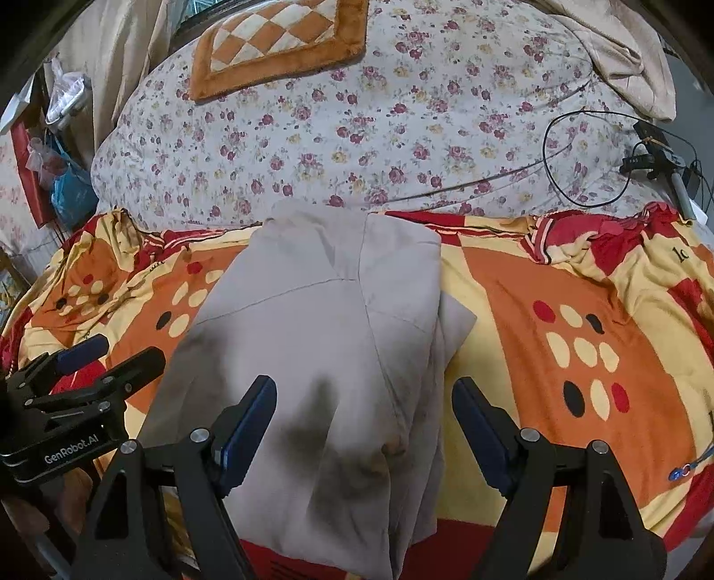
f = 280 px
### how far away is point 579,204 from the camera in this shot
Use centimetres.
35.5 centimetres

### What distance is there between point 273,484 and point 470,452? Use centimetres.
14.0 centimetres

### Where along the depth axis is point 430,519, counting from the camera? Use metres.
0.121 metres

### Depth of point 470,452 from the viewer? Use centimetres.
17.2 centimetres

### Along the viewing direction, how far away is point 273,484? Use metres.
0.127 metres

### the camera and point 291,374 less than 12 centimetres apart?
No

